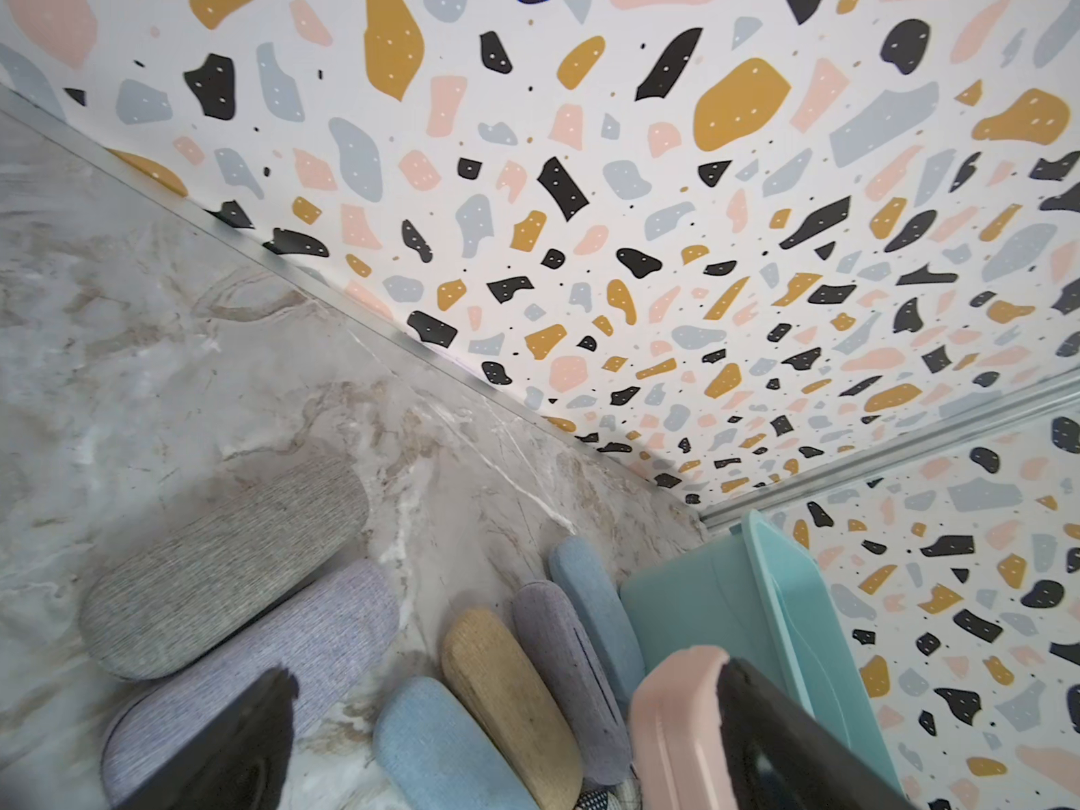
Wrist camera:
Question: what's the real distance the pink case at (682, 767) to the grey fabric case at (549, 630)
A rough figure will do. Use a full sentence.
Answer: From the pink case at (682, 767) to the grey fabric case at (549, 630) it is 21 centimetres.

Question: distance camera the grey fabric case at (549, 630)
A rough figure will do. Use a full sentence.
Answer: In camera coordinates, the grey fabric case at (549, 630) has a depth of 38 centimetres.

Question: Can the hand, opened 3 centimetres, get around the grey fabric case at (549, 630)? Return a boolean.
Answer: False

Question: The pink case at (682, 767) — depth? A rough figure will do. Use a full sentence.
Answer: The pink case at (682, 767) has a depth from the camera of 18 centimetres.

